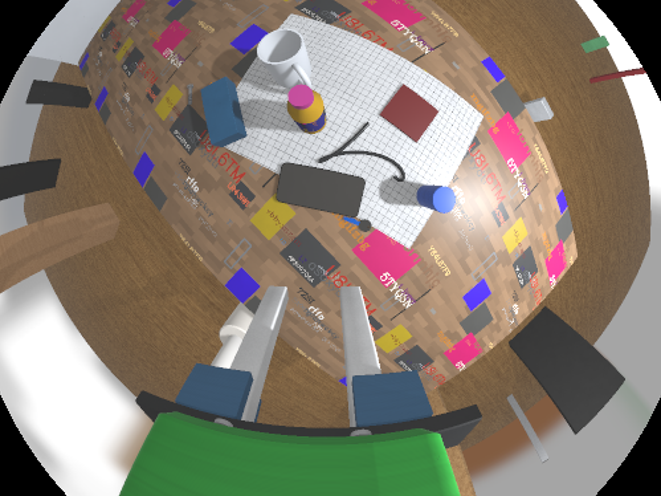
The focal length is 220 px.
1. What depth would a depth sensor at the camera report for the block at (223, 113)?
29.6 centimetres
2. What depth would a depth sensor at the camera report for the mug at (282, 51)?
26.7 centimetres
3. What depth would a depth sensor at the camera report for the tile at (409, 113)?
32.0 centimetres
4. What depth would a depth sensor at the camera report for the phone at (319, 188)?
36.3 centimetres
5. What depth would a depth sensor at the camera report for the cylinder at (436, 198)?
29.5 centimetres
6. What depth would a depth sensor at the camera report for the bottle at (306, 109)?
24.1 centimetres
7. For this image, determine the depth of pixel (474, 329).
44.7 centimetres
